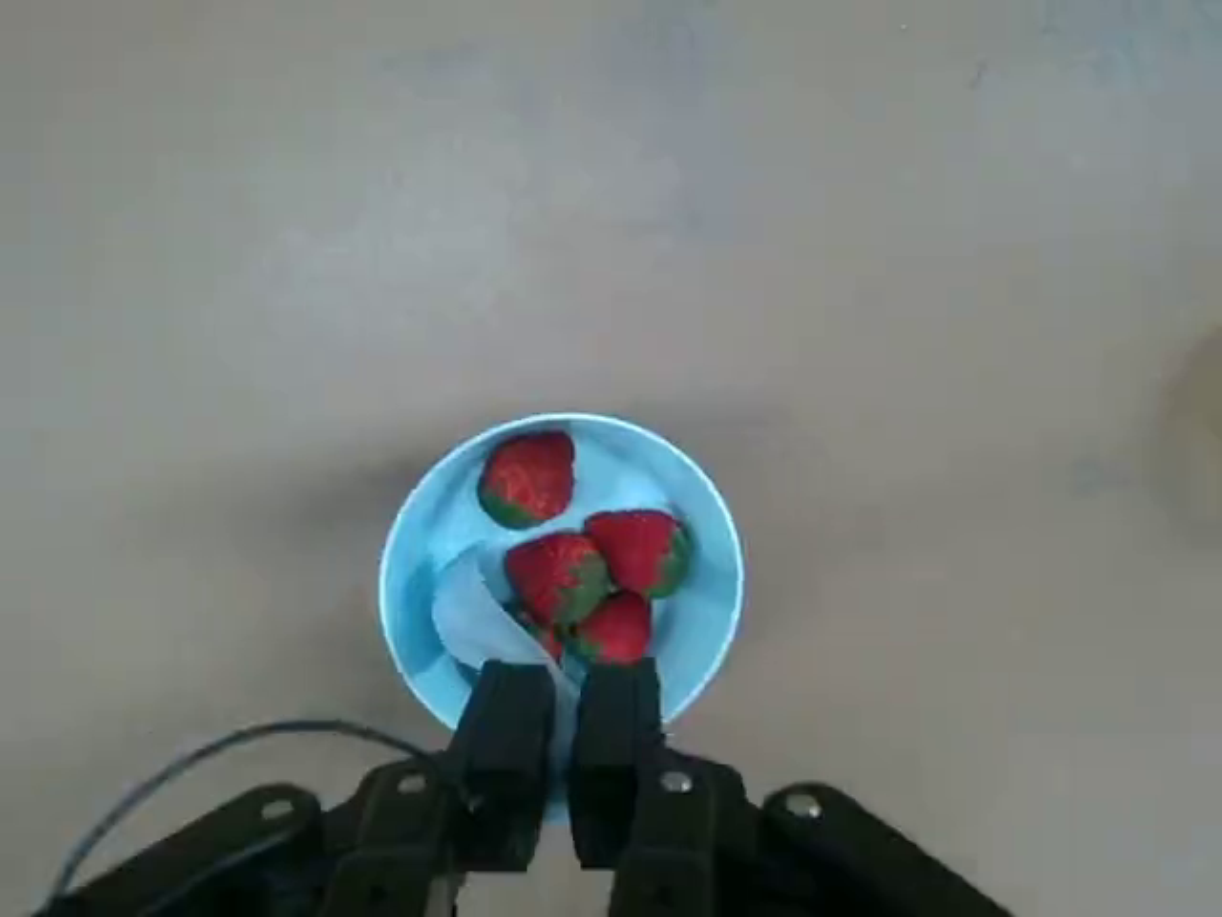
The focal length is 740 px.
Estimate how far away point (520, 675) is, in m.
0.14
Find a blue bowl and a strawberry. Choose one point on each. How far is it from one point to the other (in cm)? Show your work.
Blue bowl: pixel (631, 469), depth ≈ 27.3 cm
Strawberry: pixel (642, 543), depth ≈ 25.9 cm
Difference in the image plane ≈ 2.6 cm
Depth difference = 27.3 - 25.9 = 1.4 cm
Total distance = √(difference in the image plane² + depth difference²) = √(2.6² + 1.4²) = 3.0 cm
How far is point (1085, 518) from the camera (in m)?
0.34
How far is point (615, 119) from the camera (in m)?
0.27
